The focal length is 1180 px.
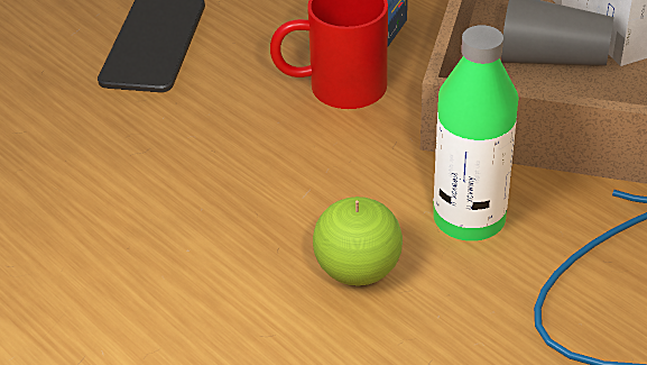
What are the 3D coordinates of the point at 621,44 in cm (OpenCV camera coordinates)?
(28.1, -13.0, 111.1)

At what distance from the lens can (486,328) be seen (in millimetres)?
900

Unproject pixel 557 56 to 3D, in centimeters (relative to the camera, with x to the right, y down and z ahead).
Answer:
(21.8, -11.7, 109.5)

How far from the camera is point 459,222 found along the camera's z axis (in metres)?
0.957

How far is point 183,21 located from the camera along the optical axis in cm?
119.2

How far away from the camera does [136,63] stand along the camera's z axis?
1.143 metres

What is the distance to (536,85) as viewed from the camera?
110.8 centimetres

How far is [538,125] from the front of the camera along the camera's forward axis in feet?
3.275

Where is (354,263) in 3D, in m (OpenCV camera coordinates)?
(0.024, 0.061, 0.895)

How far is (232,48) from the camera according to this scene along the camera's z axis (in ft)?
3.838

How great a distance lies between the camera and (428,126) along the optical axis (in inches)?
40.57

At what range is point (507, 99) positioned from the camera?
88.4cm
